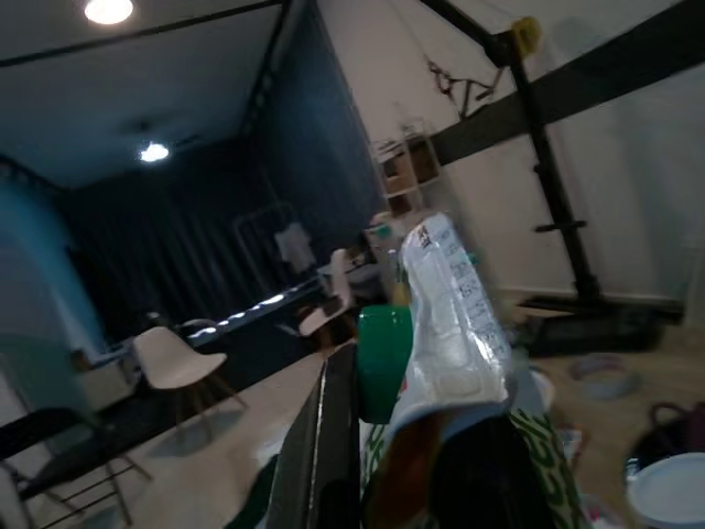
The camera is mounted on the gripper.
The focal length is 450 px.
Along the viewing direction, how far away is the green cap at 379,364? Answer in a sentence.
The green cap at 379,364 appears at a camera distance of 9.3 centimetres.
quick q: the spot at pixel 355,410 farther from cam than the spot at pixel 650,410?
no
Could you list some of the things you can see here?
Chairs, ceiling lights, curtains, shelf, green cap, shiny packet, black stand
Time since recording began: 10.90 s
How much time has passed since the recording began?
10.90 seconds
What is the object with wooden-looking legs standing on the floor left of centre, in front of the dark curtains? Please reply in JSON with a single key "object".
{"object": "white chair"}
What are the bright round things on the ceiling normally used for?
They are normally used to light up the room.
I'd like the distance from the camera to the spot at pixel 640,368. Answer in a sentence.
The spot at pixel 640,368 sits 63.6 centimetres from the camera.
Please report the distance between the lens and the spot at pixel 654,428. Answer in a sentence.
Along the camera's viewing axis, the spot at pixel 654,428 is 51.1 centimetres out.
